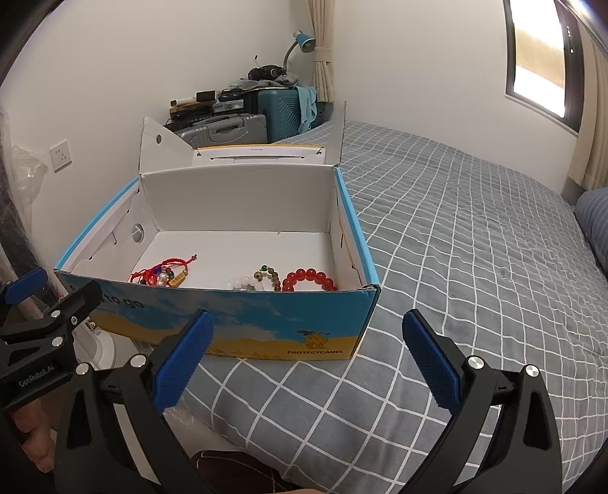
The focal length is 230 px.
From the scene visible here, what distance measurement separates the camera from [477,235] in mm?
442

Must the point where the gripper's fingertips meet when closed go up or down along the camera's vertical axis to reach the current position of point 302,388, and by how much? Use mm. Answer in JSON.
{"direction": "down", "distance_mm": 98}

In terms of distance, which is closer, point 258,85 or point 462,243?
point 462,243

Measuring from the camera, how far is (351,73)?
1.057 metres

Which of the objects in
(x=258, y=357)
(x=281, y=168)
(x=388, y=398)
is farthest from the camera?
(x=281, y=168)

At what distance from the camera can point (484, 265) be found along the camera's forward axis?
34.7 cm

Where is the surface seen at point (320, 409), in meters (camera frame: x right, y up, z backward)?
(0.009, -0.149, -0.178)

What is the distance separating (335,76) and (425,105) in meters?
0.553

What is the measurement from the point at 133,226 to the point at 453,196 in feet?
2.671

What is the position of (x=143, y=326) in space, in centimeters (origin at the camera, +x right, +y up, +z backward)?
(-17.5, -8.3, -18.9)

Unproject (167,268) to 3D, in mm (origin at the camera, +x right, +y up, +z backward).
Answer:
(-214, -31, -303)

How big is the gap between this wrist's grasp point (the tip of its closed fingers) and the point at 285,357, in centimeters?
11.7

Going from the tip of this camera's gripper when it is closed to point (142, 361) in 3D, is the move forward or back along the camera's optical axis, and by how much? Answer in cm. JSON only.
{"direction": "back", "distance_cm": 7.0}

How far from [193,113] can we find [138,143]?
26.2cm

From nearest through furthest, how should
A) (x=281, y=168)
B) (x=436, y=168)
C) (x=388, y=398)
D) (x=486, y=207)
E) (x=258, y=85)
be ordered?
(x=388, y=398) < (x=281, y=168) < (x=486, y=207) < (x=436, y=168) < (x=258, y=85)

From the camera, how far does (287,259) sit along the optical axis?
344 millimetres

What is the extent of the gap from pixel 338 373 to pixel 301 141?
0.980 meters

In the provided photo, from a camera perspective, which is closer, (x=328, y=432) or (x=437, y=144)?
(x=328, y=432)

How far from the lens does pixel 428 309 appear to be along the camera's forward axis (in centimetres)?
27.4

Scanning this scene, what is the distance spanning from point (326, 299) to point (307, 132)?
1120mm

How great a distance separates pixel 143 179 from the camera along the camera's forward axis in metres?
0.315

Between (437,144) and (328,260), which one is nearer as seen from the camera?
(328,260)

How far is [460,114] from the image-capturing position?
86.9 cm

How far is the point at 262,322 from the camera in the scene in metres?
0.173

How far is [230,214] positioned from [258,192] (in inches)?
2.50

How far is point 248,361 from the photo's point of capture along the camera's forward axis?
21.6cm

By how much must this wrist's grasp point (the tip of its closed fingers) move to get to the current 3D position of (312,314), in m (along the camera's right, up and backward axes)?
(0.001, -0.013, -0.038)
